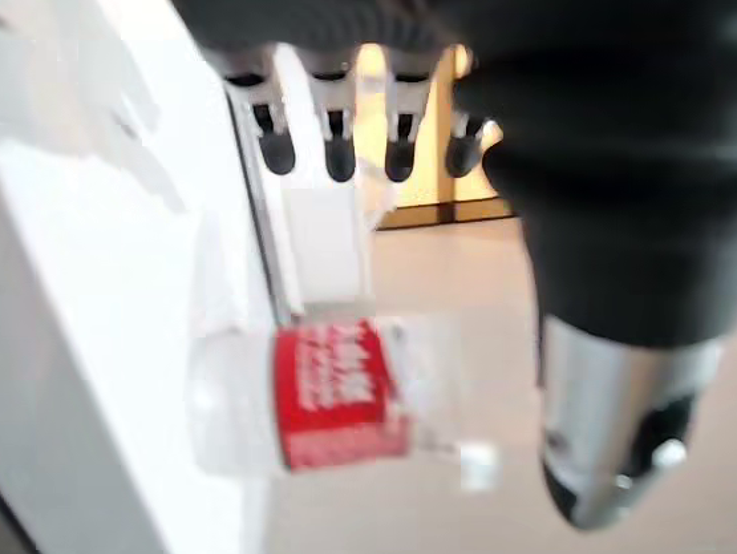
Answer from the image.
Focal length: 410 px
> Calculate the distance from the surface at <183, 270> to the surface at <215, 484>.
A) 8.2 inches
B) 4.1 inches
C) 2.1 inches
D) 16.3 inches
B) 4.1 inches
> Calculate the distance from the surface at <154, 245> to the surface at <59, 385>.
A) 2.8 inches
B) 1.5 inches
A) 2.8 inches
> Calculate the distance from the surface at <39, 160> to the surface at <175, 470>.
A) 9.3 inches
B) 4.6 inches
B) 4.6 inches
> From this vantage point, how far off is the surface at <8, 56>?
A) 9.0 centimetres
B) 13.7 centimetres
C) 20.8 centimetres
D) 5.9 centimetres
A) 9.0 centimetres
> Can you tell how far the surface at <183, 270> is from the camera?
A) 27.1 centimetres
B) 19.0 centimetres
B) 19.0 centimetres
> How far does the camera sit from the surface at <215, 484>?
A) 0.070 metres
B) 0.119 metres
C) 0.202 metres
C) 0.202 metres
